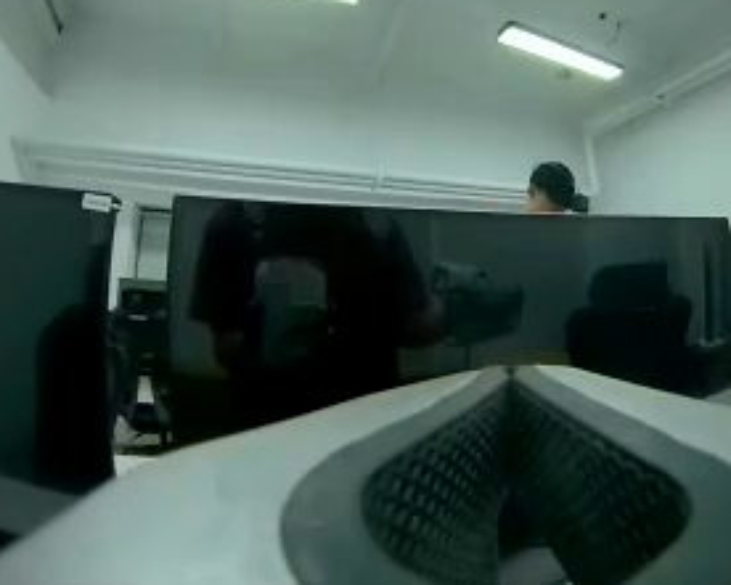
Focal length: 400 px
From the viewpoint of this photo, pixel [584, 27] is 266 centimeters away.
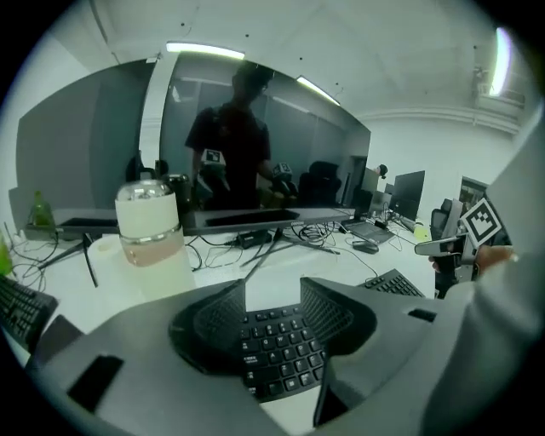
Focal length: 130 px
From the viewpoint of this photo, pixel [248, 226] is 29 centimeters away.
